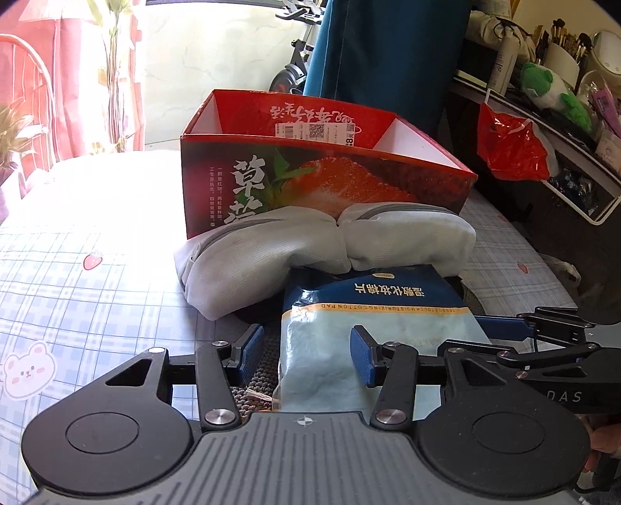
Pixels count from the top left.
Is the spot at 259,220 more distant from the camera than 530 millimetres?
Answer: no
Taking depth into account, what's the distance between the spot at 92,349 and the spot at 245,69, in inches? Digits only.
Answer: 81
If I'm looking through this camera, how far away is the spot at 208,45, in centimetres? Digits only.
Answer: 144
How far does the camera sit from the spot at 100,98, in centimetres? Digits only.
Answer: 52
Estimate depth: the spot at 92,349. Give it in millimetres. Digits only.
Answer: 189
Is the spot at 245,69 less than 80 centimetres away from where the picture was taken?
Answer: no
